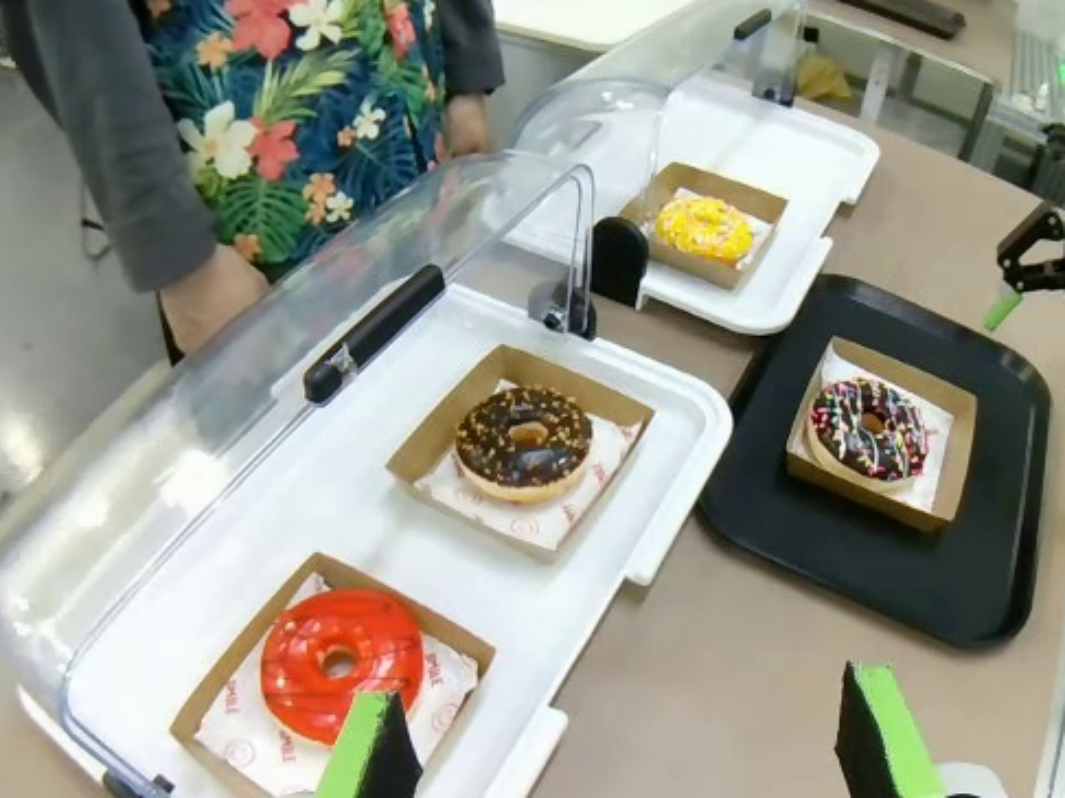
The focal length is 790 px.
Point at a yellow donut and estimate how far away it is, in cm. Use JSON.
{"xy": [695, 226], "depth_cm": 71.7}
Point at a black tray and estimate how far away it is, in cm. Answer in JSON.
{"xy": [958, 584], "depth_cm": 52.3}
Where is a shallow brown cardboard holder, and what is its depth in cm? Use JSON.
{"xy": [811, 468], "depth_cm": 54.8}
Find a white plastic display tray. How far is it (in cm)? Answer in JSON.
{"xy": [325, 496], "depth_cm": 52.0}
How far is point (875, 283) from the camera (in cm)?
74.7
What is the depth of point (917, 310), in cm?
70.7
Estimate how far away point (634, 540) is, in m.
0.514
